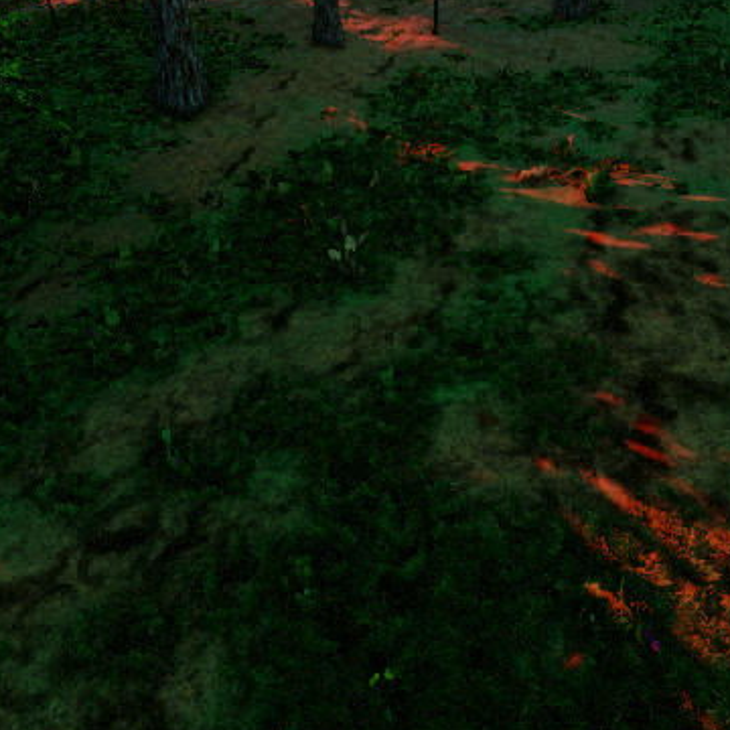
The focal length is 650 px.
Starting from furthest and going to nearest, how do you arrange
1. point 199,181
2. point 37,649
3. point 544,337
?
point 199,181 > point 544,337 > point 37,649

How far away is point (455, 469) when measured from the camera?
6.59m

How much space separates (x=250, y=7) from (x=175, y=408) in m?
15.8

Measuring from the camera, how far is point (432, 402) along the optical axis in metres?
7.42

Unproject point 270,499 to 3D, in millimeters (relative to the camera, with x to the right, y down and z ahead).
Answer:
(-959, 1315, 6447)

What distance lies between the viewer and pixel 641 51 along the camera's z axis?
18747 mm

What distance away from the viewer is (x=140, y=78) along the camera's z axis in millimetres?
14886

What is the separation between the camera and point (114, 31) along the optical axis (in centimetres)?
1621

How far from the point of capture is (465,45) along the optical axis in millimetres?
18622

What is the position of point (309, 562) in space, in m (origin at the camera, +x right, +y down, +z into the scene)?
(-0.49, 1.62, 5.50)

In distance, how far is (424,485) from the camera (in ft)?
20.9

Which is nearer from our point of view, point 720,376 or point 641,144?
point 720,376

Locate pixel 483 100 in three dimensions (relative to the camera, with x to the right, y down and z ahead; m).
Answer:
(2.78, -6.41, 15.76)

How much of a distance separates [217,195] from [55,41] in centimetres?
886

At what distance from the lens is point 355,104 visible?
1496 centimetres

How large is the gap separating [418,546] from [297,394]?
2614mm

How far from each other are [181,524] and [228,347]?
3.06 metres

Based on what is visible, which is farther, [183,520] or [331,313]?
[331,313]

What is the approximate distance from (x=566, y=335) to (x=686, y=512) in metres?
2.71

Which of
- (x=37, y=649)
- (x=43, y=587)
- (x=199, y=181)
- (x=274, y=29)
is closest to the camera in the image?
(x=37, y=649)

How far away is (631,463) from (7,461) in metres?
6.65

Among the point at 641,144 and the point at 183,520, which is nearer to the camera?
the point at 183,520

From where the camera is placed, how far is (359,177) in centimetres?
1230
